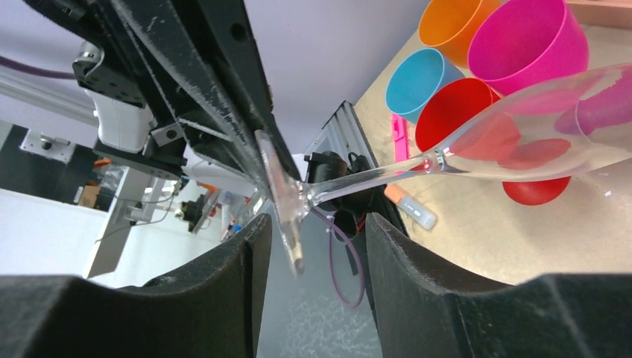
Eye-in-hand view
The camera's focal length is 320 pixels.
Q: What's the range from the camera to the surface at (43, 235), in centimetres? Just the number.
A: 232.7
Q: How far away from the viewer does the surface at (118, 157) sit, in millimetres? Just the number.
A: 456
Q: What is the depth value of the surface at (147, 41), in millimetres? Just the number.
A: 141
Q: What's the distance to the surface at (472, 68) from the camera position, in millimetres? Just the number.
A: 305
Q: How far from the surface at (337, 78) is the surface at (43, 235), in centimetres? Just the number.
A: 266.9
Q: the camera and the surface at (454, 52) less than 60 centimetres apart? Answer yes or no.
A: Yes
